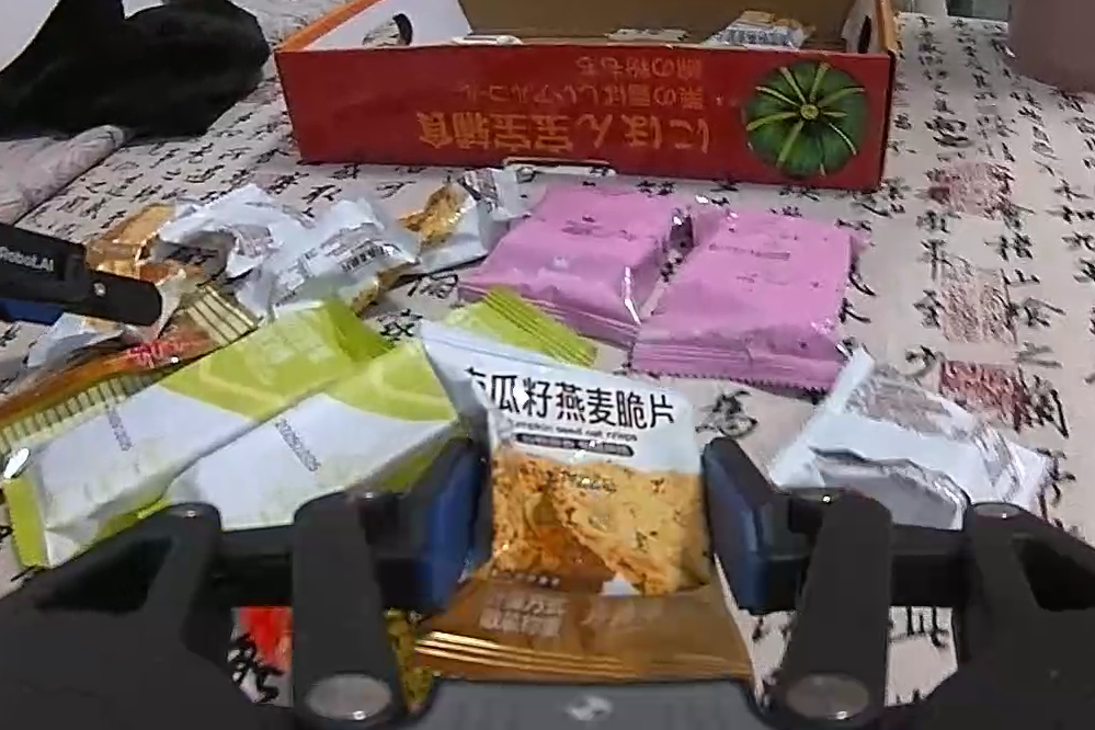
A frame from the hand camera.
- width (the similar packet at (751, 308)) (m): 0.064
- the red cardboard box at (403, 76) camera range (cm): 40.3
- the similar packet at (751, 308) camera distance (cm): 27.6
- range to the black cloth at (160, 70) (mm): 556
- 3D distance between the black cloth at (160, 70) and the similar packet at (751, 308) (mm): 507
